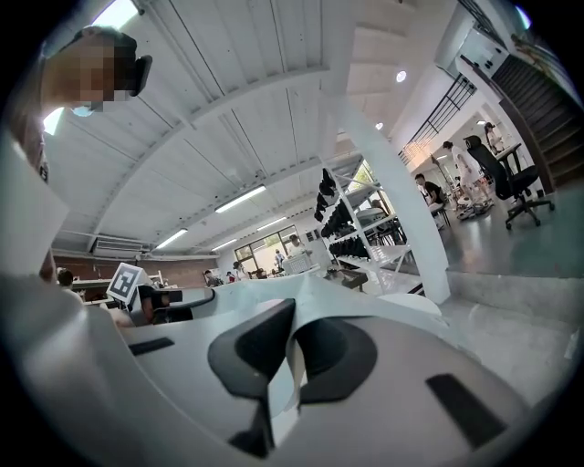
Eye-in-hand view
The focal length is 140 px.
Which has the lower depth value, the point at column 210, row 295 or the point at column 297, row 152?

The point at column 210, row 295

Need the closer of the point at column 182, row 210 and the point at column 359, row 260 to the camera.

The point at column 359, row 260

Which is more close to camera, the point at column 301, row 165 or the point at column 246, row 245?

The point at column 301, row 165

Camera-to-point at column 330, row 164 range? No need to be exact.

1.5 meters

How far is the point at column 301, row 165 from the point at column 246, row 245? No need to be exact.

3.3 meters

